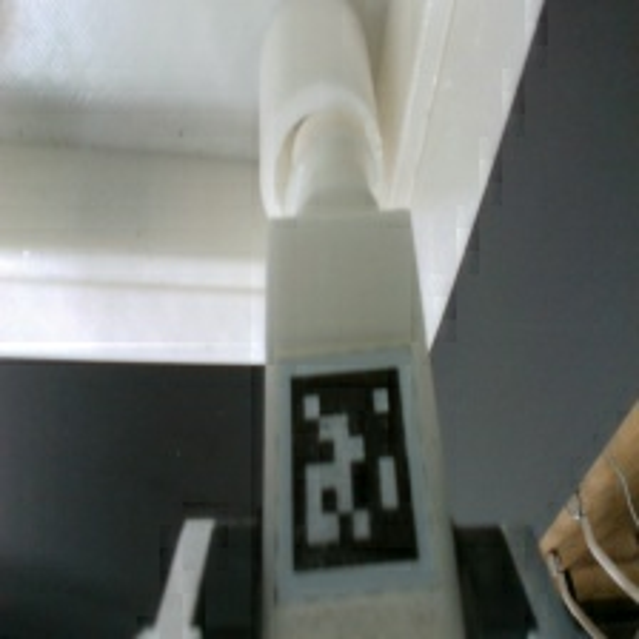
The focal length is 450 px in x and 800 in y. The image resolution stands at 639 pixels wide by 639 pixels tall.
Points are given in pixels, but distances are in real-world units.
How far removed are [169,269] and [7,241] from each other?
0.138ft

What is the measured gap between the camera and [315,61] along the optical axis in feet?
0.369

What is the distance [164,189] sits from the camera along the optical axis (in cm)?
13.7

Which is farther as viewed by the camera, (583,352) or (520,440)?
(520,440)

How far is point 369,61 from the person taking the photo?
0.135 m

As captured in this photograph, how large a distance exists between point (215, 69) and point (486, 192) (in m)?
0.100

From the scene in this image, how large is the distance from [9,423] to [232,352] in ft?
0.409

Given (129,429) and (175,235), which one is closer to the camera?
(175,235)

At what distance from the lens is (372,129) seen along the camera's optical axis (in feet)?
0.375

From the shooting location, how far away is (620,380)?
0.237 meters

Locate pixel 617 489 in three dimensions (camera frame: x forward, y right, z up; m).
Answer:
(2.180, 1.417, -0.475)

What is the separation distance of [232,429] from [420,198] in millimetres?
129

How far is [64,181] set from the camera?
0.435 ft

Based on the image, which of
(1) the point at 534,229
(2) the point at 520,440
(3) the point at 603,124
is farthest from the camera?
(2) the point at 520,440

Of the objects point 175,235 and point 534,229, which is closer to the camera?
point 175,235

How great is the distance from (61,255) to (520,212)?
15.8 cm

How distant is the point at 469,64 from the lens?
10.9 centimetres

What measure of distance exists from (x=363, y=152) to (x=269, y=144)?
26 mm

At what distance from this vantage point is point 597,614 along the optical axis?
254.3 cm

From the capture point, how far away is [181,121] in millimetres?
139

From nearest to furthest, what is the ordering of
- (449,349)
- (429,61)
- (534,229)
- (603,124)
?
(429,61)
(603,124)
(534,229)
(449,349)

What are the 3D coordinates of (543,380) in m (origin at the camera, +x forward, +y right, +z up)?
(0.230, 0.111, -0.019)

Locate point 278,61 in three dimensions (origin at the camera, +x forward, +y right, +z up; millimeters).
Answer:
(119, -12, 38)
